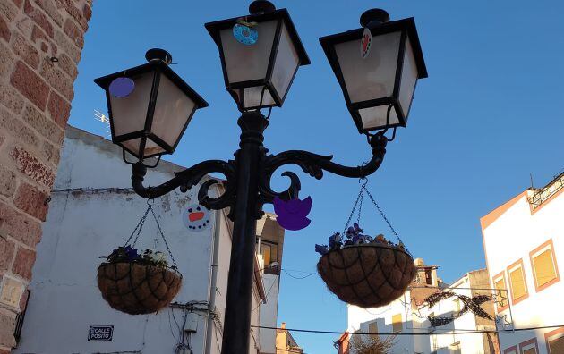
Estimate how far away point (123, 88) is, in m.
3.648
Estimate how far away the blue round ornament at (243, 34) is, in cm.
327.9
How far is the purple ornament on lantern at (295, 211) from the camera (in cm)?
308.2
